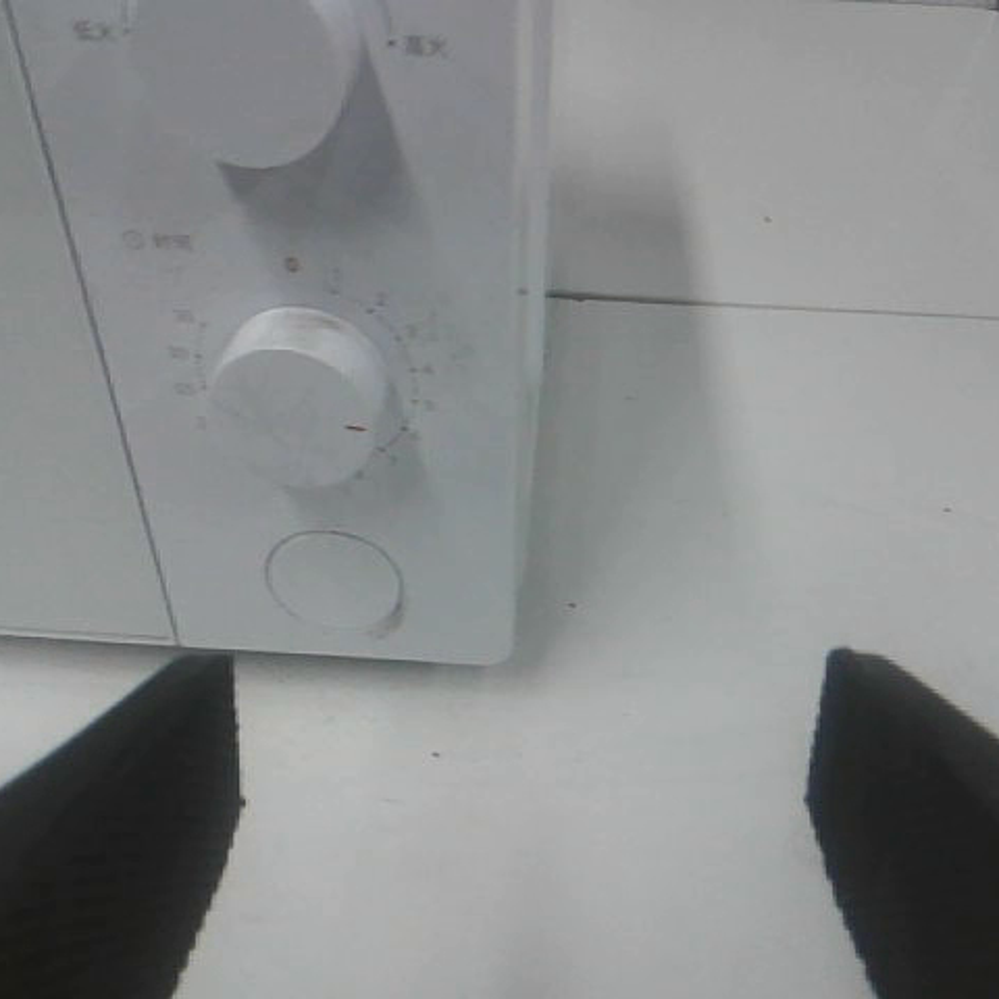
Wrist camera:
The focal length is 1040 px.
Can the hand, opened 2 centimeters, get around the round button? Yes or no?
No

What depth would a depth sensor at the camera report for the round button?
27.2 centimeters

